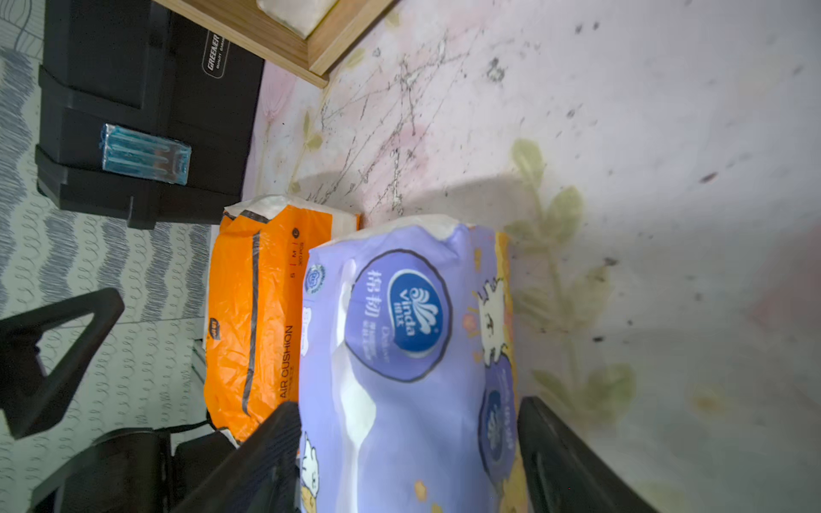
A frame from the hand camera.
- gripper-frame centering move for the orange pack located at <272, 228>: Left 8.4 centimetres, up 2.1 centimetres.
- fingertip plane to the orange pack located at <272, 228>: 10.0 centimetres.
